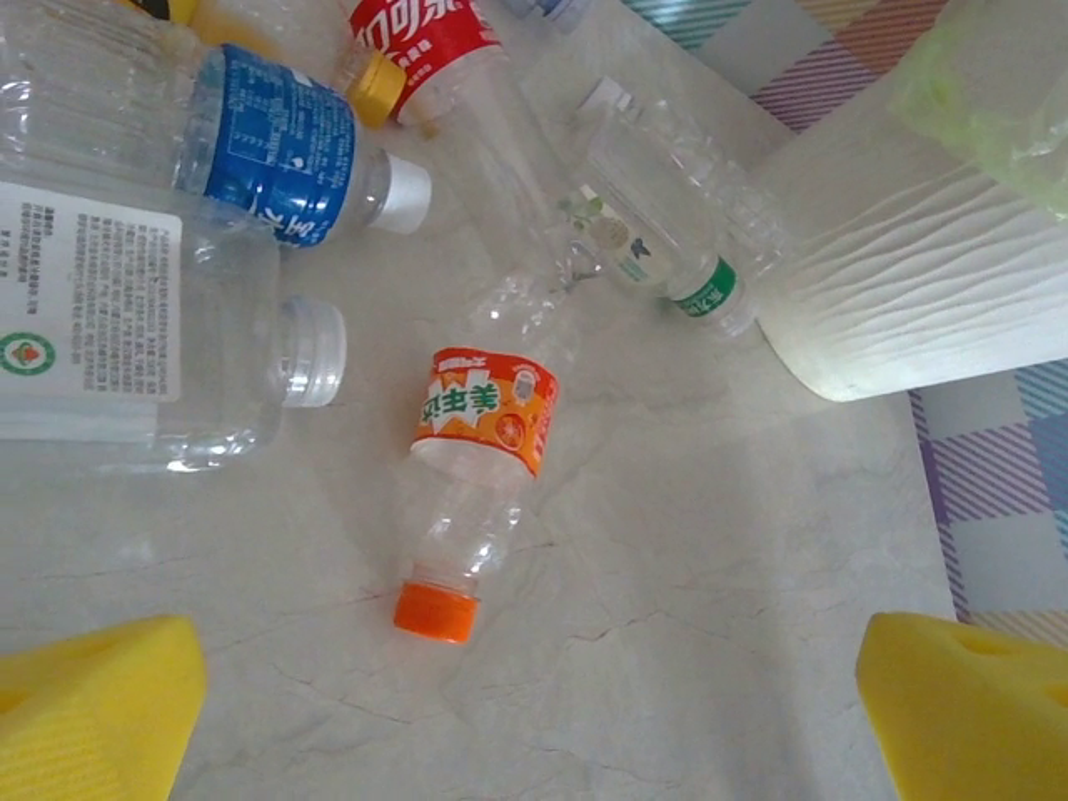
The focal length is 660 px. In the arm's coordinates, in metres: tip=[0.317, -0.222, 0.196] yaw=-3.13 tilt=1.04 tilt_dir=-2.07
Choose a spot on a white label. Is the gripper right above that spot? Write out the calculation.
White label: at (99, 316)
Spot straight below the gripper: (193, 665)
Gap right in the image ≈ -0.055 m
Gap up in the image ≈ 0.091 m
Image right, in the arm's axes = (cos(yaw), sin(yaw)) = (cos(-3.13), sin(-3.13)) = (-1.000, -0.012)
Image up, in the arm's axes = (-sin(yaw), cos(yaw)) = (0.012, -1.000)
Move = gap right · image right + gap up · image up = -0.055 · (-1.000, -0.012) + 0.091 · (0.012, -1.000) = (0.056, -0.090) m
New position = tip + move = (0.317, -0.222) + (0.056, -0.090) = (0.373, -0.312) m
Distance to move = √(0.056² + (-0.090)²) = 0.106 m
Lined up (within 0.02 m)? 0.106 ≥ 0.02, so no
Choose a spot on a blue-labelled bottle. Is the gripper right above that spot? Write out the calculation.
Blue-labelled bottle: at (251, 136)
Spot straight below the gripper: (193, 665)
Gap right in the image ≈ -0.029 m, after correcting for the viewing angle (in raw pixels, the point is right of the landing spot)
Gap up in the image ≈ 0.161 m
Image right, in the arm's axes = (cos(yaw), sin(yaw)) = (cos(-3.13), sin(-3.13)) = (-1.000, -0.012)
Image up, in the arm's axes = (-sin(yaw), cos(yaw)) = (0.012, -1.000)
Move = gap right · image right + gap up · image up = -0.029 · (-1.000, -0.012) + 0.161 · (0.012, -1.000) = (0.031, -0.161) m
New position = tip + move = (0.317, -0.222) + (0.031, -0.161) = (0.348, -0.383) m
Distance to move = √(0.031² + (-0.161)²) = 0.164 m
Lined up (within 0.02 m)? 0.164 ≥ 0.02, so no
